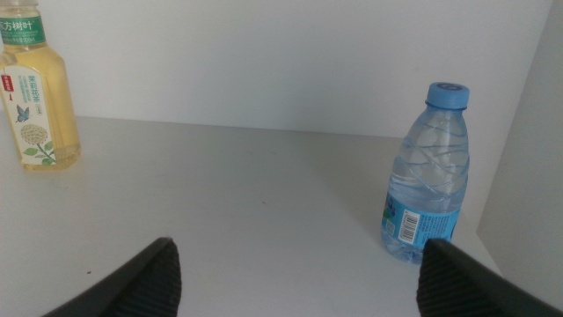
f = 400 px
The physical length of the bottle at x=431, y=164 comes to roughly 6.5 inches.
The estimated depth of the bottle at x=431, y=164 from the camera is 13.1 inches.
